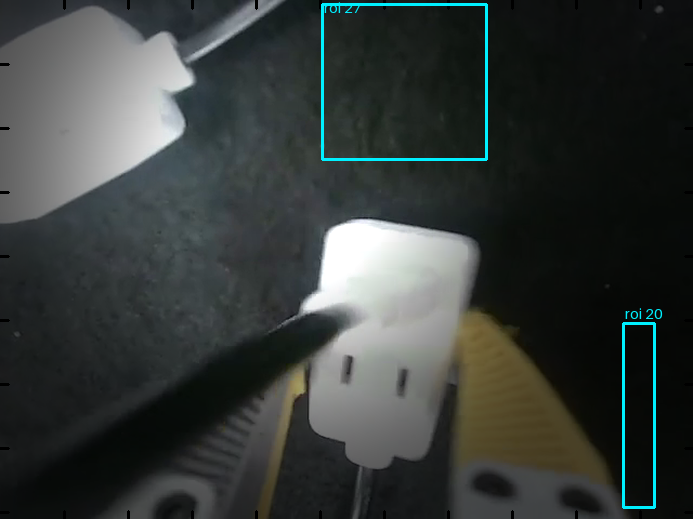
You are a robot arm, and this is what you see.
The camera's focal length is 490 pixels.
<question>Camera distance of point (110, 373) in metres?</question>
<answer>0.135</answer>
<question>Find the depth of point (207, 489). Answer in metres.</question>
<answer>0.072</answer>
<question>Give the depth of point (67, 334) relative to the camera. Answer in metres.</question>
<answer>0.134</answer>
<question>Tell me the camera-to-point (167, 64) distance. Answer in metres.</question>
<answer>0.109</answer>
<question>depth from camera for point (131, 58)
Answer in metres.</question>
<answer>0.106</answer>
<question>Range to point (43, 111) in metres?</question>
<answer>0.106</answer>
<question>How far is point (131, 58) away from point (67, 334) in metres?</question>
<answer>0.076</answer>
